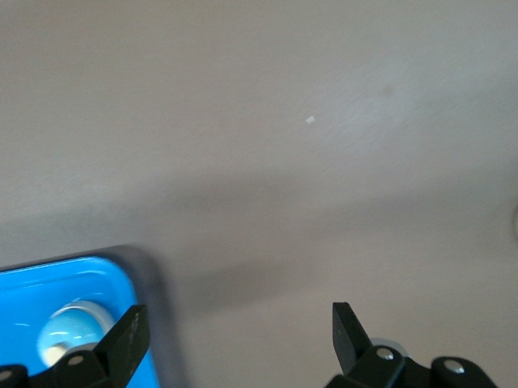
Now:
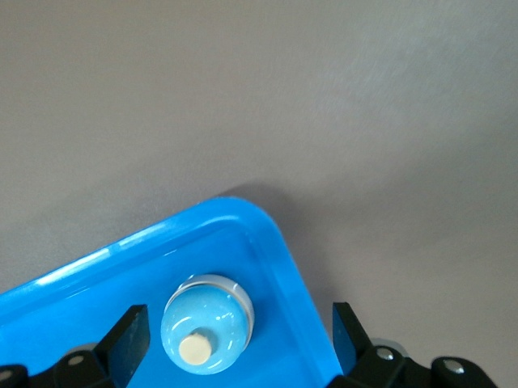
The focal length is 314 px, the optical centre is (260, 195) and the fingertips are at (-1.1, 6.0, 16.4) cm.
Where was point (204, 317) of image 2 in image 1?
[70, 334]
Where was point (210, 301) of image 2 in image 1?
[79, 323]
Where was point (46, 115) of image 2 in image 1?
out of view
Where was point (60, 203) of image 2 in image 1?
out of view
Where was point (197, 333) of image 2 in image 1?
[61, 344]
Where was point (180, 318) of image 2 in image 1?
[54, 330]
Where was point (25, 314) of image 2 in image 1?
out of view
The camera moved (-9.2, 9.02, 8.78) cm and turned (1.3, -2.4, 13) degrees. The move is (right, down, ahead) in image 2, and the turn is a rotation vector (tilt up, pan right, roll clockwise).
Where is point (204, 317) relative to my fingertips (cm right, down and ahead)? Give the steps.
In image 1: (70, 334)
Lens distortion: small
With the camera's turn undone = (70, 334) rotated by (-1.3, 2.4, -13) degrees = (122, 377)
Shift in x = 122 - 204 = -82 px
Pixels from centre = 122 - 260 = -138 px
Depth = (focal length * move right - pixels from centre * move ahead) / shift = (314 * (-9.2) - (-138) * 8.78) / (-82) = (-2888.8 - (-1211.64)) / (-82) = -1677.16 / (-82) = 20.5 cm
Right of the camera = (x - centre x) * depth / focal length = (204 - 260) * 20.5 / 314 = -3.7 cm
Down from the camera = (y - centre y) * depth / focal length = (317 - 195) * 20.5 / 314 = 8.0 cm
Offset = (right, down, depth) - fingertips = (-3.7, 8.0, 20.5) - (-1.1, 6.0, 16.4) = (-2.6, 2.0, 4.1) cm
Between the fingers? no
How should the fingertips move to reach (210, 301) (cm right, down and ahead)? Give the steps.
In image 1: (79, 323)
Lens distortion: small
With the camera's turn undone = (79, 323) rotated by (-1.3, 2.4, -13) degrees = (128, 364)
Shift in x = 128 - 210 = -82 px
Pixels from centre = 128 - 260 = -132 px
Depth = (focal length * move right - pixels from centre * move ahead) / shift = (314 * (-9.2) - (-132) * 8.78) / (-82) = (-2888.8 - (-1158.96)) / (-82) = -1729.84 / (-82) = 21.1 cm
Right of the camera = (x - centre x) * depth / focal length = (210 - 260) * 21.1 / 314 = -3.4 cm
Down from the camera = (y - centre y) * depth / focal length = (301 - 195) * 21.1 / 314 = 7.1 cm
Offset = (right, down, depth) - fingertips = (-3.4, 7.1, 21.1) - (-1.1, 6.0, 16.4) = (-2.3, 1.1, 4.7) cm
Between the fingers? no
